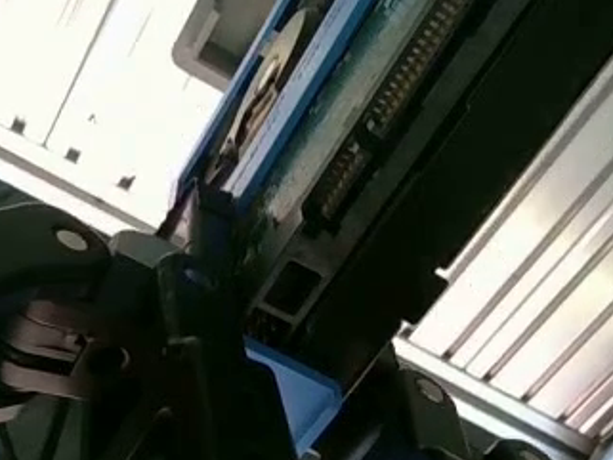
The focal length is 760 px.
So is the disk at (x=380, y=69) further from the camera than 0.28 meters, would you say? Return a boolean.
False

